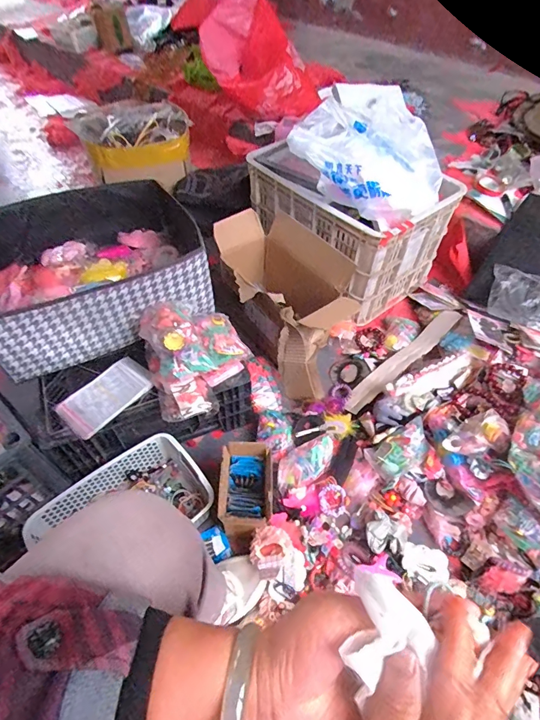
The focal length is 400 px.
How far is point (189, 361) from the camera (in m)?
0.67
